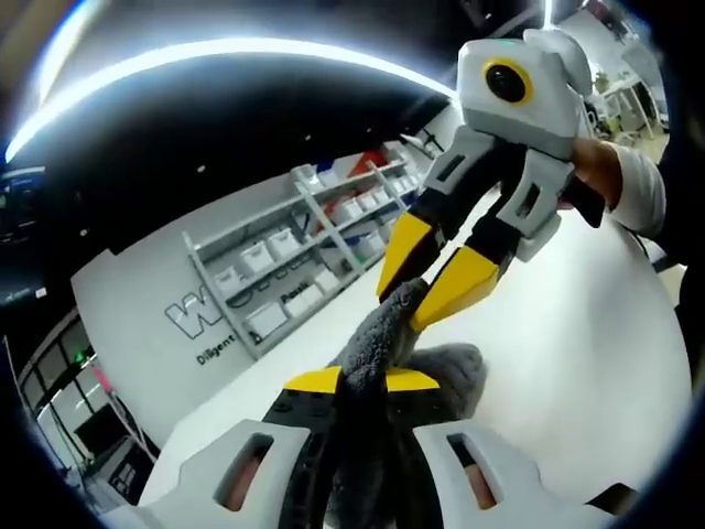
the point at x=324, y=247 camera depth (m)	3.4
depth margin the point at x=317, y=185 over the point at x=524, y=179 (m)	2.9
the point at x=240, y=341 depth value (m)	2.3
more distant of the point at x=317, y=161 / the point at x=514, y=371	point at x=317, y=161
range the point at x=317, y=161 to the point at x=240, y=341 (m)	3.2
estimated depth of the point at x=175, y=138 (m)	1.5
